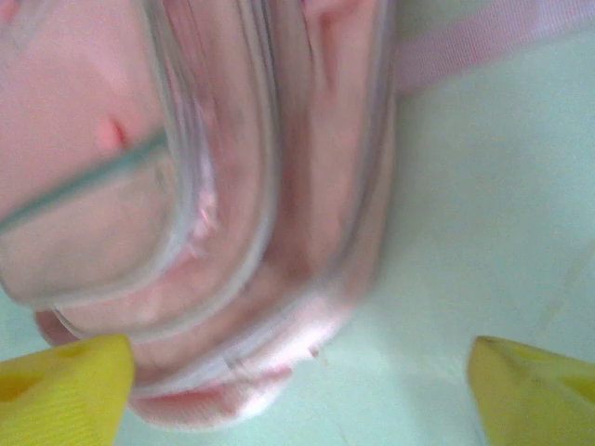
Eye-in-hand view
point [266, 31] or point [155, 374] in front:
point [266, 31]
depth of point [493, 96]:
18 centimetres
sensor-to-point [75, 386] distance:
7 centimetres
